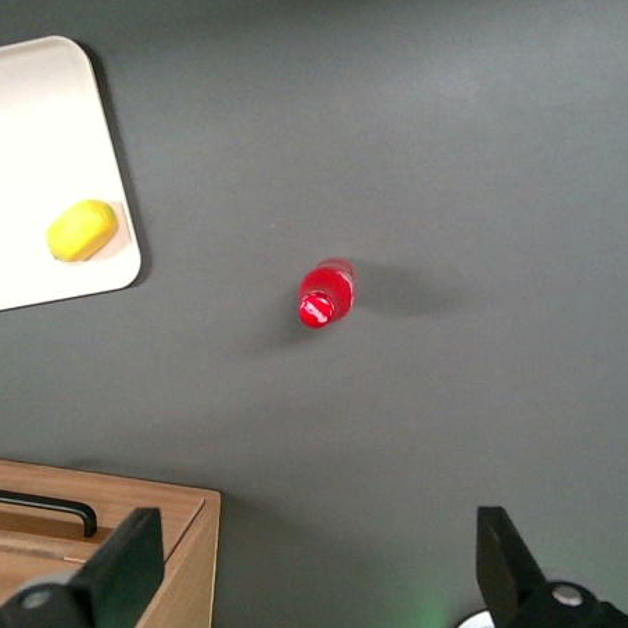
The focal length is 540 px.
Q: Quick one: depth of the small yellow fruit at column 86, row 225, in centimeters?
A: roughly 55.7 cm
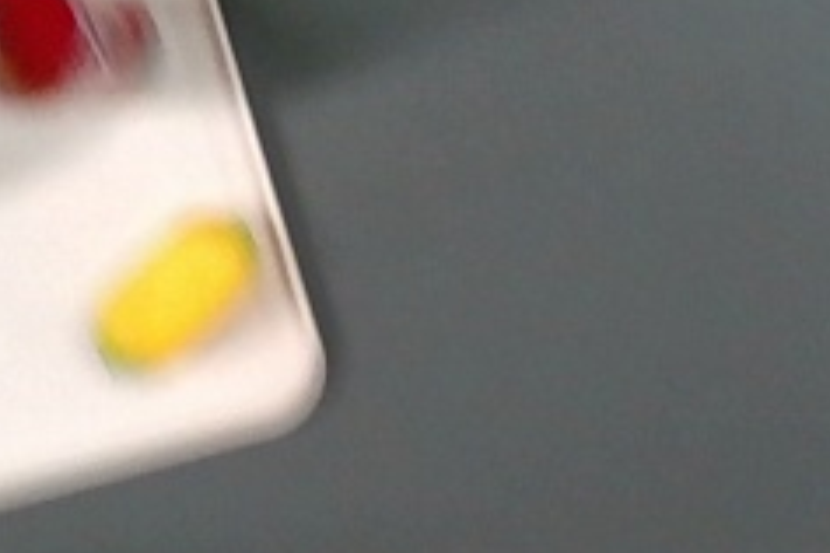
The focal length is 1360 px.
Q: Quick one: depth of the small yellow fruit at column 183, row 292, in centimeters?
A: roughly 57.4 cm
